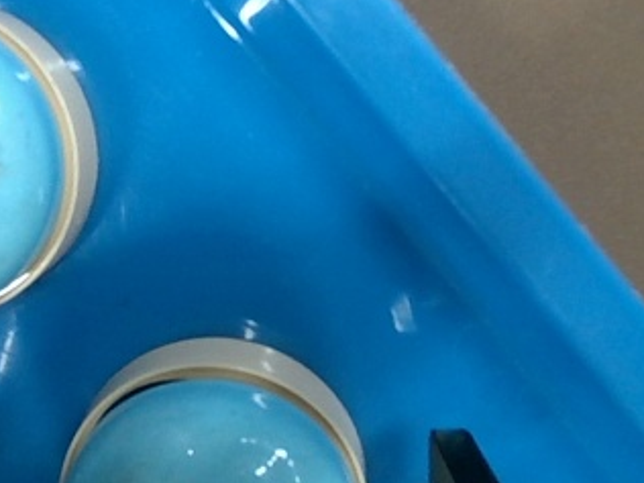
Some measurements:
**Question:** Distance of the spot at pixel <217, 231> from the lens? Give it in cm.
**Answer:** 16.5cm

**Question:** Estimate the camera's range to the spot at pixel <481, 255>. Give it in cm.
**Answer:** 14.3cm

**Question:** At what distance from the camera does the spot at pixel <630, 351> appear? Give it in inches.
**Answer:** 5.5in

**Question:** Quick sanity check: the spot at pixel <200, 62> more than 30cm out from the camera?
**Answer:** no

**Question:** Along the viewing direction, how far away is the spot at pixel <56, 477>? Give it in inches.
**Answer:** 7.0in

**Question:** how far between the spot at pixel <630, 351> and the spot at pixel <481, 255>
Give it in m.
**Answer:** 0.029m

